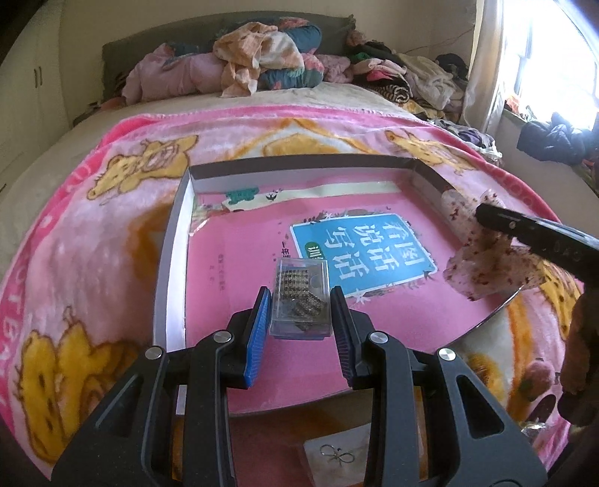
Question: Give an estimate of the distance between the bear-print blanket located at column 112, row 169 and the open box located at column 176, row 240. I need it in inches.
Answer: Approximately 12.3 in

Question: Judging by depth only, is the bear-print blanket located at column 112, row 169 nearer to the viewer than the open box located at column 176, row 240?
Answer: No

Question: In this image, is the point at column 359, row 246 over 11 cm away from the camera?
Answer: Yes

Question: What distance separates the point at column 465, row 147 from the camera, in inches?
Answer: Approximately 18.8 in

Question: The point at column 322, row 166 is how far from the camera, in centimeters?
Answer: Approximately 26.2 cm

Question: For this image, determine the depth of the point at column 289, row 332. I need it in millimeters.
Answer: Approximately 108 mm

